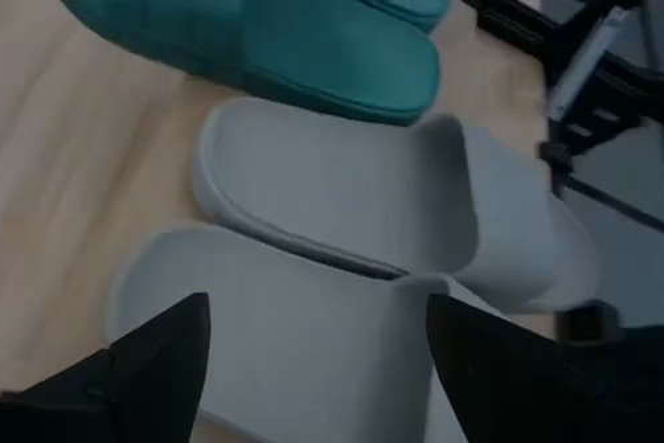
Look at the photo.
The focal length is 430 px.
If the picture were flipped upside down, would the teal slide at pixel [323, 54] be below the grey slide at pixel [323, 384]?

Yes.

If this photo were flipped upside down, would the teal slide at pixel [323, 54] appear above the grey slide at pixel [323, 384]?

No.

